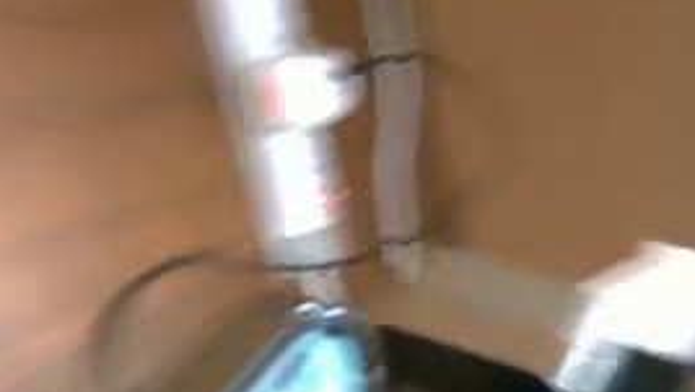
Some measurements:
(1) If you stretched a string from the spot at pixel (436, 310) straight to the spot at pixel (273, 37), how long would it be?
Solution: Around 45.3 centimetres
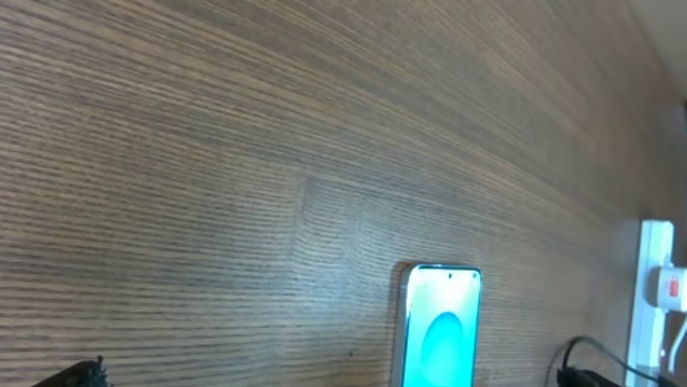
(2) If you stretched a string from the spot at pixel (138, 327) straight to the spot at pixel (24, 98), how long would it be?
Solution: Around 7.7 centimetres
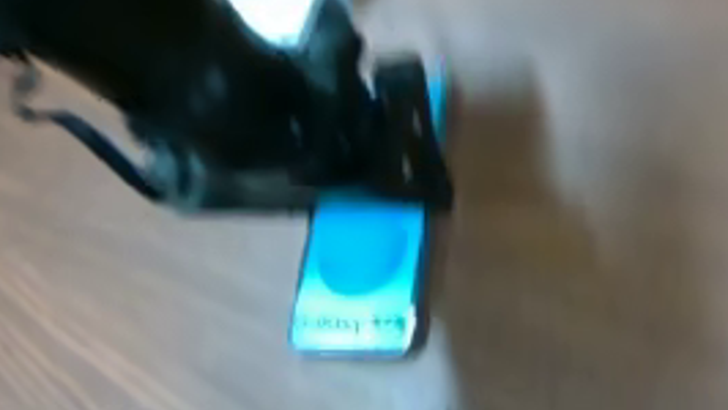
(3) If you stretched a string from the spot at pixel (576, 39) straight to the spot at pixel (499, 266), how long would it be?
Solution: Around 11.9 centimetres
